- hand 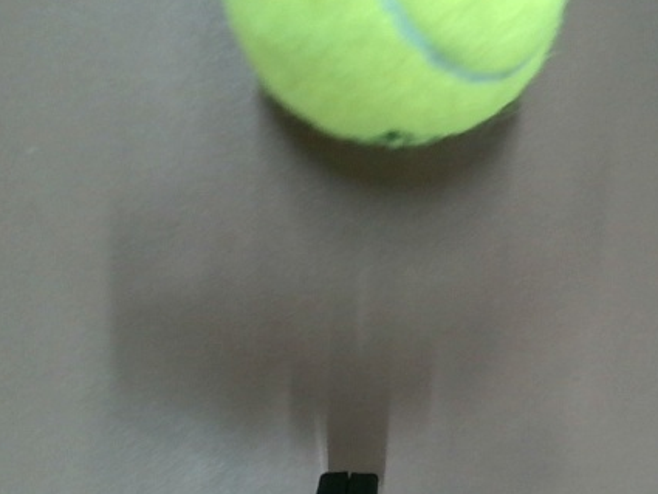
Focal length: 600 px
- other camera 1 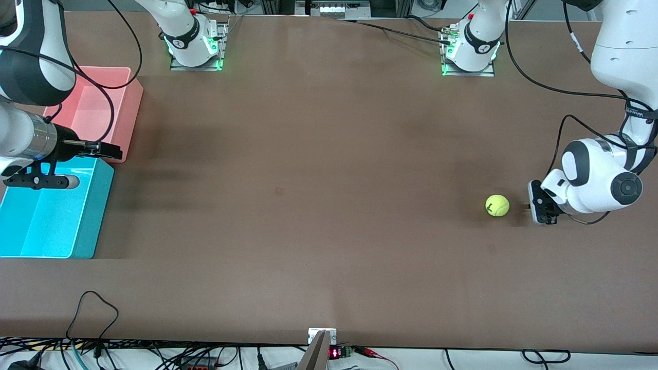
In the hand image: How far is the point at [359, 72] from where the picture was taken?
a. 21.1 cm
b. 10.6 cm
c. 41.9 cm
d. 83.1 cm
b

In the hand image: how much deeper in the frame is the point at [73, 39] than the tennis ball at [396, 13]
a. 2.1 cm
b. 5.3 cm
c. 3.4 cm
b

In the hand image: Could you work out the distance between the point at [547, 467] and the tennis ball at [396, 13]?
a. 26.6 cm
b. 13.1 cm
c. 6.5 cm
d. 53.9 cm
b

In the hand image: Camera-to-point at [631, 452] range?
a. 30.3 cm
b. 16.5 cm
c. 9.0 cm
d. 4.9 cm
b

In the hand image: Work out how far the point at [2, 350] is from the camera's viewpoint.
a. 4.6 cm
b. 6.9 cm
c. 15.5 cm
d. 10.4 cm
c

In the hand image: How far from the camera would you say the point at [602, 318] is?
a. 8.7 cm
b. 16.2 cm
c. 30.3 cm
b

